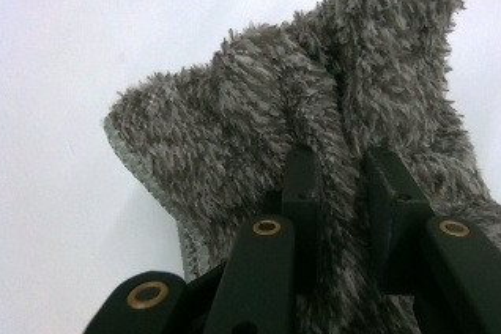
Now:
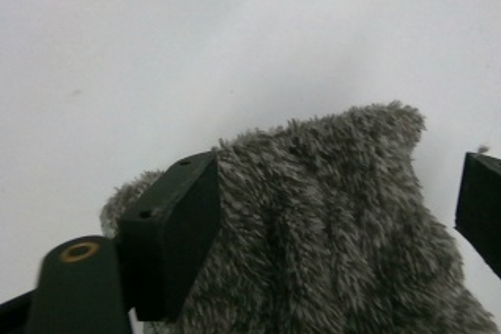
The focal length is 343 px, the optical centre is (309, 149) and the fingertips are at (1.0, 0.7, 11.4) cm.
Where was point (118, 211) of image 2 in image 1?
[192, 155]
